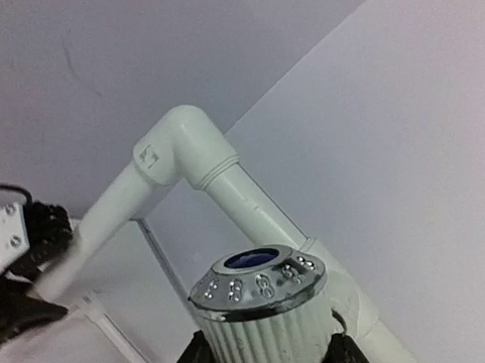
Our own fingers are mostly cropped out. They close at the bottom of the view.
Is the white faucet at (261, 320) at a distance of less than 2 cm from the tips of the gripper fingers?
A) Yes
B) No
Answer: B) No
